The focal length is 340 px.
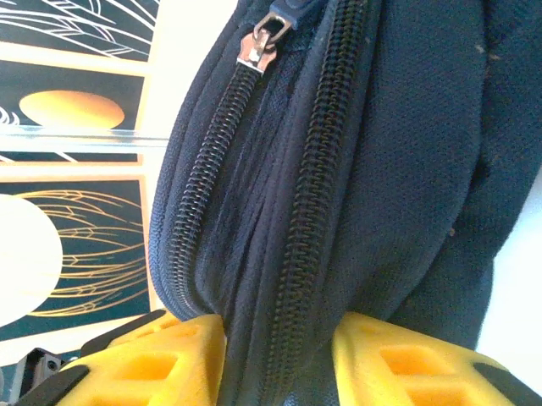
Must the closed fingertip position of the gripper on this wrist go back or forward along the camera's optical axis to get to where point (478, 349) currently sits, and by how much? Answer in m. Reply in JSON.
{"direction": "forward", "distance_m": 0.110}

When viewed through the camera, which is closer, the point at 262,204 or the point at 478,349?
the point at 262,204

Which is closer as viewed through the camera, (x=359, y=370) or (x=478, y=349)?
(x=359, y=370)

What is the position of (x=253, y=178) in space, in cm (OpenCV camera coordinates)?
(-0.4, -0.7, 8.5)

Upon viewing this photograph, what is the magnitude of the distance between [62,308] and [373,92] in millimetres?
762

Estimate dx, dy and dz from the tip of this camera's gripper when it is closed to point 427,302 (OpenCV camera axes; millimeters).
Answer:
(43, -7, 2)

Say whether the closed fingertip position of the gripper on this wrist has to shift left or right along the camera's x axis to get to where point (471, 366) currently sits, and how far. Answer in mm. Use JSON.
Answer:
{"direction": "right", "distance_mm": 35}

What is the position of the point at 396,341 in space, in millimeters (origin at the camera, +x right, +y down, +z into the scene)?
(27, 29, 72)

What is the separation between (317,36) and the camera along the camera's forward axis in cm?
7.9

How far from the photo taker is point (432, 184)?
8.2 centimetres

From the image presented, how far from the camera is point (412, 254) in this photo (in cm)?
8.2

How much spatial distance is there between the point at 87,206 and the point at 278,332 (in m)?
0.77

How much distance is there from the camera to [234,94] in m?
0.09

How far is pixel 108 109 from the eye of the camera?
2.196 ft

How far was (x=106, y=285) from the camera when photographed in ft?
2.30

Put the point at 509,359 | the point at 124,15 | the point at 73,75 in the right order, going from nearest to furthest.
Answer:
the point at 509,359, the point at 124,15, the point at 73,75

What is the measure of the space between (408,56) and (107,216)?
0.77 metres

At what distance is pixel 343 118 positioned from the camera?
0.07 meters

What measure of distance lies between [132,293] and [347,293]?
0.73 meters

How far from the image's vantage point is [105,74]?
1.853ft

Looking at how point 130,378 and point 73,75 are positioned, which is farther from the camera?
point 73,75

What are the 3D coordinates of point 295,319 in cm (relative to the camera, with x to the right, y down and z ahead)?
(0.5, 2.4, 7.2)

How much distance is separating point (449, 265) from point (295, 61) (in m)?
0.07

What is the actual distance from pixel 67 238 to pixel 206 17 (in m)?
0.52

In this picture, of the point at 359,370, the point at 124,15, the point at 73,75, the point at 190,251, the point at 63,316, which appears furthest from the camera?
the point at 63,316

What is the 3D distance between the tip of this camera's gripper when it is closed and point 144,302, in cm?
70.9

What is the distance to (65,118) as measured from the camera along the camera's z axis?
0.68 metres
